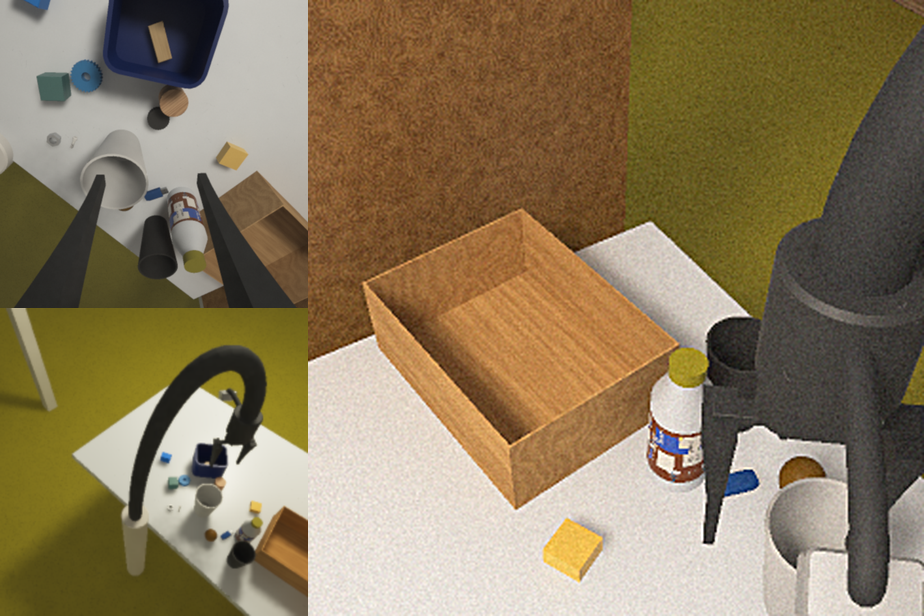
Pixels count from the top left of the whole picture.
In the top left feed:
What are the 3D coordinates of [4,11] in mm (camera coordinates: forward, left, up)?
(272, 193, 183)

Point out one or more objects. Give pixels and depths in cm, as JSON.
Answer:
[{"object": "gear", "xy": [80, 77], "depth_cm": 30.3}, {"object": "block", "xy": [160, 42], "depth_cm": 28.3}, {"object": "bottle", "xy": [187, 228], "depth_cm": 33.6}, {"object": "bin", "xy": [181, 17], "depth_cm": 28.1}, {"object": "cylinder", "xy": [173, 101], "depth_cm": 30.4}, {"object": "cup", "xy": [118, 170], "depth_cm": 36.2}]

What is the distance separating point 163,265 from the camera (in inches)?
16.23

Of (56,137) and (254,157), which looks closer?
(56,137)

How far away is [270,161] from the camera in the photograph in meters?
0.398

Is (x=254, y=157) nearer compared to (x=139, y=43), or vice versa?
(x=139, y=43)

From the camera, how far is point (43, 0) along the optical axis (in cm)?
25.2

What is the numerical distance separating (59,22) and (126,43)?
90 millimetres

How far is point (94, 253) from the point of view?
150.5 centimetres

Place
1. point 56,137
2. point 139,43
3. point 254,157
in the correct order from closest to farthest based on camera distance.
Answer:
point 139,43
point 56,137
point 254,157

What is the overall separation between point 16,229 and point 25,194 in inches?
11.78

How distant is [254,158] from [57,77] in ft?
1.104

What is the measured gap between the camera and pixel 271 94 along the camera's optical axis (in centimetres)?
33.8

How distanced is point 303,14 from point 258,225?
0.372 meters

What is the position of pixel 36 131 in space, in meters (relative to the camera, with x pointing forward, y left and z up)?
(0.356, 0.192, 0.036)

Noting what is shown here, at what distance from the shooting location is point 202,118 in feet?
1.162

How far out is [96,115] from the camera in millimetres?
345

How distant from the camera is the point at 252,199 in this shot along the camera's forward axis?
37.5cm
